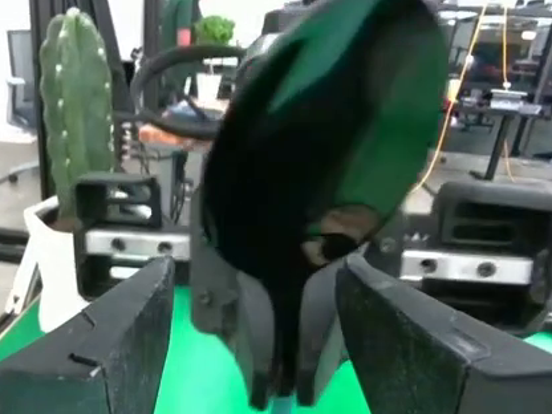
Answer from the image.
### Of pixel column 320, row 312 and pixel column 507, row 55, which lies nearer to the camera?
Pixel column 320, row 312, it seems.

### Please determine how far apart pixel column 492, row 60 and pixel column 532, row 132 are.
roughly 0.96 meters

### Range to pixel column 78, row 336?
Roughly 0.06 meters from the viewpoint.

